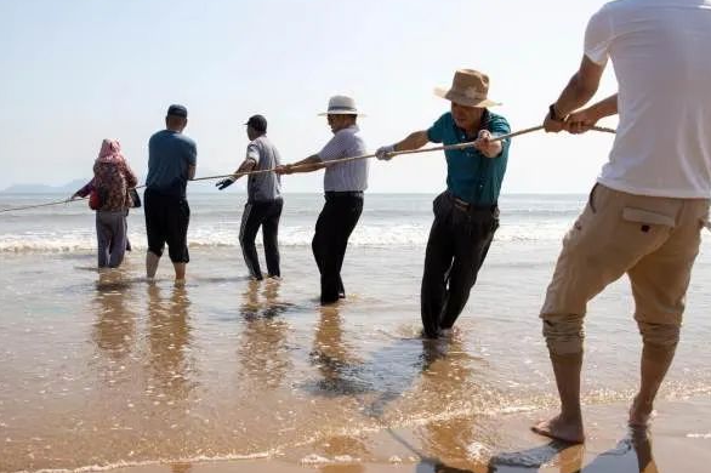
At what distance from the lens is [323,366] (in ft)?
12.7

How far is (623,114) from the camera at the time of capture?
8.17ft

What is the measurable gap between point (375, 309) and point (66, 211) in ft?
70.1

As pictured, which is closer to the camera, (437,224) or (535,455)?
(535,455)

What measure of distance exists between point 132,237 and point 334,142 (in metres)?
10.3

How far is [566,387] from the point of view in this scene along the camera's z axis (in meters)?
2.79

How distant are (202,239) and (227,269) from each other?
18.9 ft

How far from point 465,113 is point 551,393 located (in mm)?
1757

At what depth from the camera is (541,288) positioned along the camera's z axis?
725 cm

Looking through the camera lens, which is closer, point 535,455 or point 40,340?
point 535,455

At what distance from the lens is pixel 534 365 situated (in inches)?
156

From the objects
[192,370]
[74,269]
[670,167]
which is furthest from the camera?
[74,269]

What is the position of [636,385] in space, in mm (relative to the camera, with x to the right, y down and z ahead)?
(1492, 790, 3591)

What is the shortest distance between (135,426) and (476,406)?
154 cm

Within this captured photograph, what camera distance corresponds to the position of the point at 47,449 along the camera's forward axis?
8.41 ft

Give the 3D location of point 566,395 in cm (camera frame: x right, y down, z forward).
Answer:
(87, 66, 279)

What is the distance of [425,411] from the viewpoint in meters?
3.08

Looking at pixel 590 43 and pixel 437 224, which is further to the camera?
pixel 437 224

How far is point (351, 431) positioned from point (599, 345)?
92.2 inches

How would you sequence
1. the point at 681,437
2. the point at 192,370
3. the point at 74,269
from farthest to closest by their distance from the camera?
the point at 74,269
the point at 192,370
the point at 681,437

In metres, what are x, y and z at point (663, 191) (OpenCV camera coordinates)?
(1.09, -0.16, 2.39)

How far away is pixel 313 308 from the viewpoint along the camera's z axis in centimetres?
583

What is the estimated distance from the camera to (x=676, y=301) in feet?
9.04
